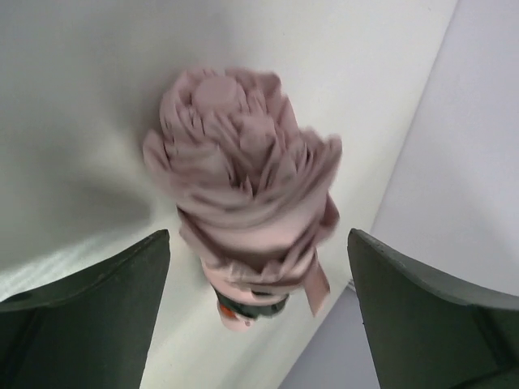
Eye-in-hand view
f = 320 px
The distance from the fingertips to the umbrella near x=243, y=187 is 3.9 centimetres.
